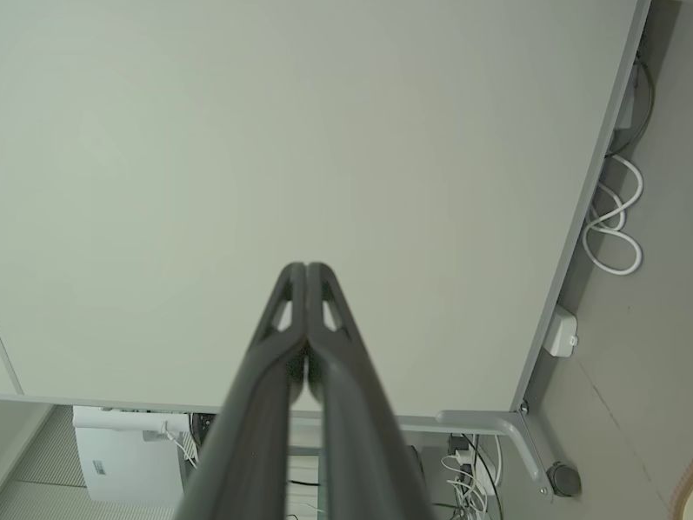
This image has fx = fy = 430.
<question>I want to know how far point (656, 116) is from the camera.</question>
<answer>71.5 cm</answer>
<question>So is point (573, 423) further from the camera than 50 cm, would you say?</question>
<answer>yep</answer>
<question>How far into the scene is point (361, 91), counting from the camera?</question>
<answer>67.6 cm</answer>
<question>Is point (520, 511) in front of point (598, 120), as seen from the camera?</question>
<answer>nope</answer>
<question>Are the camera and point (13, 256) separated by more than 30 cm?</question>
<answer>yep</answer>
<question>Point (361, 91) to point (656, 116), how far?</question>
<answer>48.2 cm</answer>
